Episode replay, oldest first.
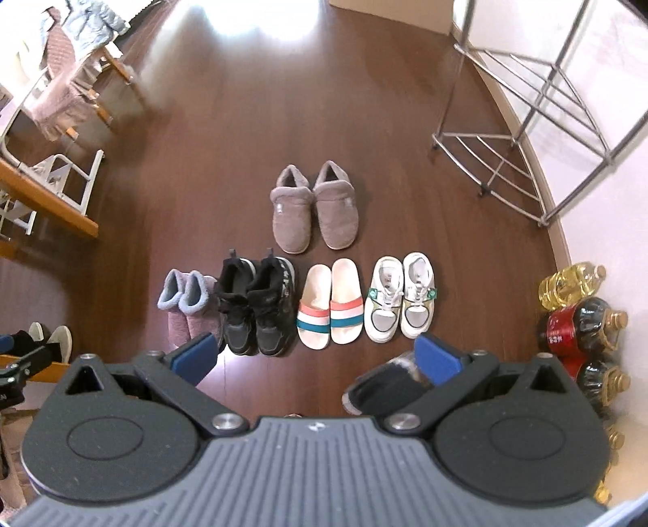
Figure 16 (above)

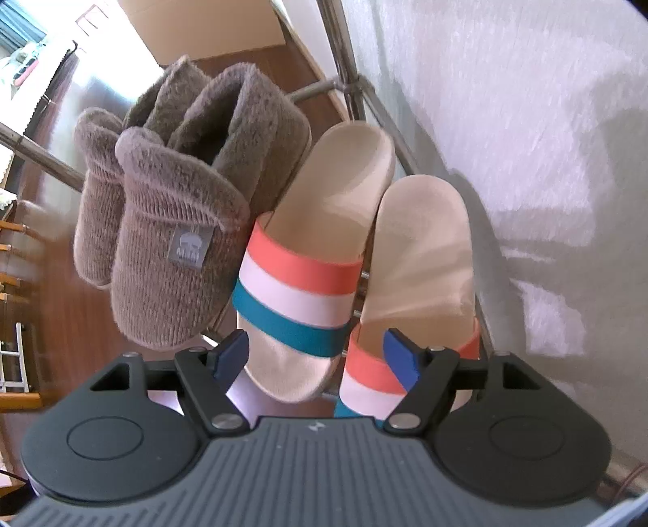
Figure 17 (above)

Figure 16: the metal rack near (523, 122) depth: 81 cm
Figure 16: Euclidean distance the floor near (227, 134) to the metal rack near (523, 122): 115 cm
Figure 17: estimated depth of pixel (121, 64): 139 cm
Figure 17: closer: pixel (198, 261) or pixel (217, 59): pixel (198, 261)
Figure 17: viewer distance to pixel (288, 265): 18 cm
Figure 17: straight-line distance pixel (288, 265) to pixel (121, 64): 219 cm
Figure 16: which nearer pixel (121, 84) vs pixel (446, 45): pixel (446, 45)
